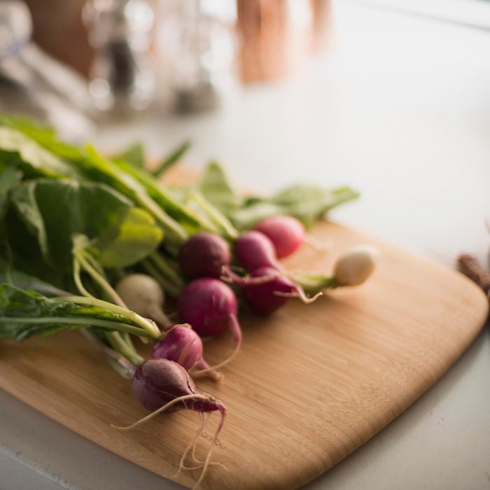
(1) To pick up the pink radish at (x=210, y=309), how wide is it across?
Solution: 1.1 inches
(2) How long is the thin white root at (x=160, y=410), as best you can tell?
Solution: 1.7 inches
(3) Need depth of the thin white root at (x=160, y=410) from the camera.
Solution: 19.1 inches
